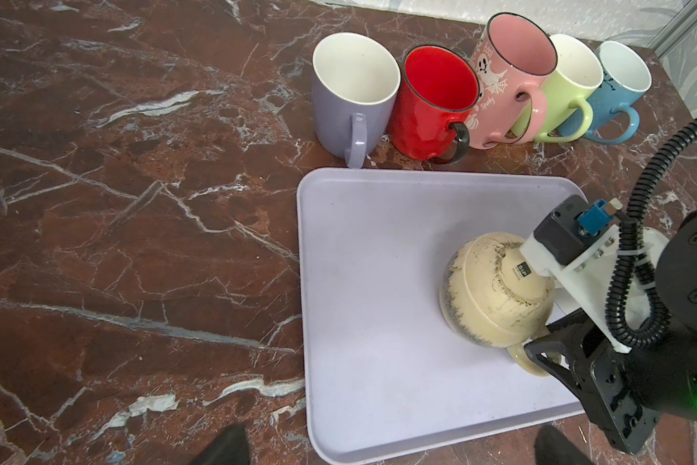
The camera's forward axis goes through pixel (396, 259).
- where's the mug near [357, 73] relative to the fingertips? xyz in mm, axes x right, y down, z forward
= (-41, -241, 257)
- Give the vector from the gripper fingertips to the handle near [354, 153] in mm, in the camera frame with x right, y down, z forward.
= (-40, -149, 222)
